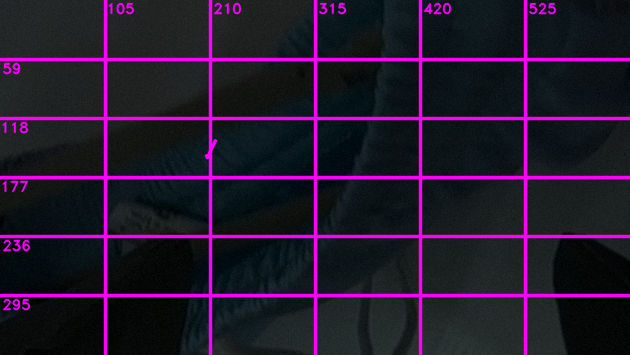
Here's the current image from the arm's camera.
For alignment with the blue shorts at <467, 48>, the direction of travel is right.
